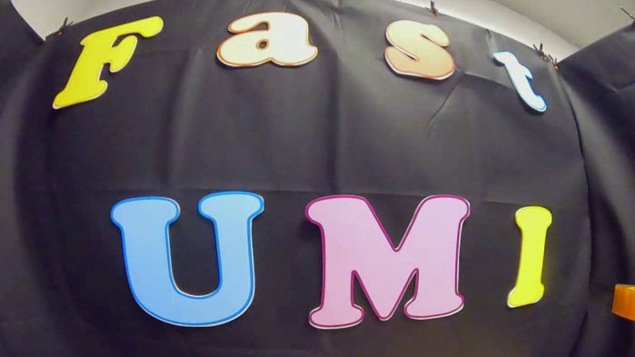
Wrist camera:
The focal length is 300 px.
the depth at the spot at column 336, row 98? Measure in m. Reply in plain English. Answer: The depth of the spot at column 336, row 98 is 0.640 meters.
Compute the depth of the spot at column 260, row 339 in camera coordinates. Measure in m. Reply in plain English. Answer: The range from the camera to the spot at column 260, row 339 is 0.526 meters.
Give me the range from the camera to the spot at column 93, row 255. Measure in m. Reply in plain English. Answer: The estimated depth of the spot at column 93, row 255 from the camera is 0.503 meters.
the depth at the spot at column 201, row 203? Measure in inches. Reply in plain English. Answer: The estimated depth of the spot at column 201, row 203 from the camera is 21.9 inches.
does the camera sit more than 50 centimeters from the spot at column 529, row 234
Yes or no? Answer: Yes
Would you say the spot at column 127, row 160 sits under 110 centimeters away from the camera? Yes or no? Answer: Yes
